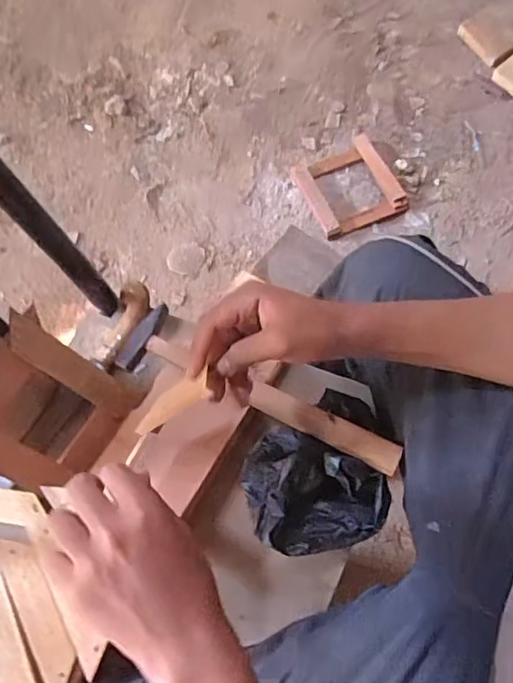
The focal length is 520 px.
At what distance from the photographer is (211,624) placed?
12.40 inches

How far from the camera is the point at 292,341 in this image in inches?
15.70

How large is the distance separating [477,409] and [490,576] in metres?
0.142

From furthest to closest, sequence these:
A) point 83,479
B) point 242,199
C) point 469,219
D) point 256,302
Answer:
point 242,199, point 469,219, point 256,302, point 83,479

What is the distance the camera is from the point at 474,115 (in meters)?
1.313

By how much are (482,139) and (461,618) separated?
4.005 feet

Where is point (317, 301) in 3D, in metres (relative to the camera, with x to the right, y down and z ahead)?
(0.053, -0.029, 0.426)

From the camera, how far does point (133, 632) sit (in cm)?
31.2

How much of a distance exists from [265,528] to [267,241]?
34.43 inches

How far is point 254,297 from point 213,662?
254 mm

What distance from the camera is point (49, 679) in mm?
486

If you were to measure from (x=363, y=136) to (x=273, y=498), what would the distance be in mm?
1100

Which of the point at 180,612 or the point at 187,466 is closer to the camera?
the point at 180,612

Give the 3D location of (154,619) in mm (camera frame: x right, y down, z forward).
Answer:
(-60, 172, 312)

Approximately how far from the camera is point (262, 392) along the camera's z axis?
56.1 cm

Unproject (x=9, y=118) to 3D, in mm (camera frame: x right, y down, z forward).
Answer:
(-619, -558, 1502)

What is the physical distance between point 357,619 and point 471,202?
3.530 ft

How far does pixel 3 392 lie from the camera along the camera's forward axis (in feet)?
1.912

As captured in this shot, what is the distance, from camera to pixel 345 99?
4.746ft

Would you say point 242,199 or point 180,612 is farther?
point 242,199

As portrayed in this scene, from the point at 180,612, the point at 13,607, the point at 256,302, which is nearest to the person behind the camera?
the point at 180,612

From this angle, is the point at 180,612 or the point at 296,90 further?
the point at 296,90

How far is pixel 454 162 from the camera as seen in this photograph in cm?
128.6
